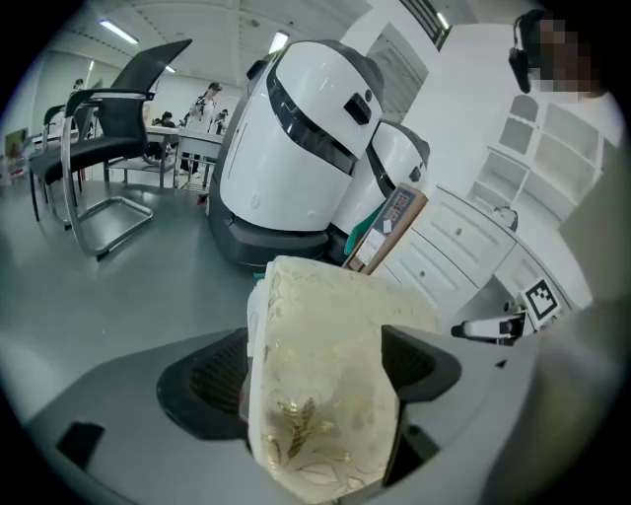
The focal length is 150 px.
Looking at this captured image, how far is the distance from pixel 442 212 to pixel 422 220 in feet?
0.31

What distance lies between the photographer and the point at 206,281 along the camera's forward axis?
53.0cm

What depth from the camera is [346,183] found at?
0.73 m

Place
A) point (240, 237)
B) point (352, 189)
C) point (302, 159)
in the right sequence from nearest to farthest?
point (302, 159)
point (240, 237)
point (352, 189)

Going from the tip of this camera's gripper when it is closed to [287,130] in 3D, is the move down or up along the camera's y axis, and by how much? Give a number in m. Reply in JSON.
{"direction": "up", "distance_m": 0.454}

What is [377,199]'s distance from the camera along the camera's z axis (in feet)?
2.82

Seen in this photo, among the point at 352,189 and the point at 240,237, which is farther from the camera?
the point at 352,189

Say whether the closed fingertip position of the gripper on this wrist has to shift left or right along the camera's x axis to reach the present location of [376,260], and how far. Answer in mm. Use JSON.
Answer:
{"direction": "right", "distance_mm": 312}

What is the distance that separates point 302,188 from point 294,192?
0.117 feet

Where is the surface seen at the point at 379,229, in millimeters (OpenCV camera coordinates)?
(337, -124, 741)

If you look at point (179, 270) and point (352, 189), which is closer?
point (179, 270)

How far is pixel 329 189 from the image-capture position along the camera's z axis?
0.66 meters

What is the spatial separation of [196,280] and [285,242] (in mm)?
416

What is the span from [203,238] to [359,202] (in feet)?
3.07

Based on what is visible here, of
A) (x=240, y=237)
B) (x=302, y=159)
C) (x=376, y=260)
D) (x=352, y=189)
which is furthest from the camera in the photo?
(x=352, y=189)

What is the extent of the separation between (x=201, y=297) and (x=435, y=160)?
73.18 inches

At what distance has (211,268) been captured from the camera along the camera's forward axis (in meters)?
0.58

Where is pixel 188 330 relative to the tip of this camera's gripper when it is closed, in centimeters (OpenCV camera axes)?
(-41.9, 20.1, 25.7)

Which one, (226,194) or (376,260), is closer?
(226,194)

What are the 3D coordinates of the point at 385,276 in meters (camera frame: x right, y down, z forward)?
(0.355, 0.120, 0.709)

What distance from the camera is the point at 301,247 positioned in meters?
0.74

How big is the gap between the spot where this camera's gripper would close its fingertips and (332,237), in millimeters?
941

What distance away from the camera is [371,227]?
0.78 m

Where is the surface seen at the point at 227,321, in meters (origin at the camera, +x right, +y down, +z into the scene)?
(-0.311, 0.242, 0.459)

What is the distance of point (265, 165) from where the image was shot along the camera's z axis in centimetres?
46.6

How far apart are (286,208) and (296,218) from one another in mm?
76

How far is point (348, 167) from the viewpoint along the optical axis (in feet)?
2.15
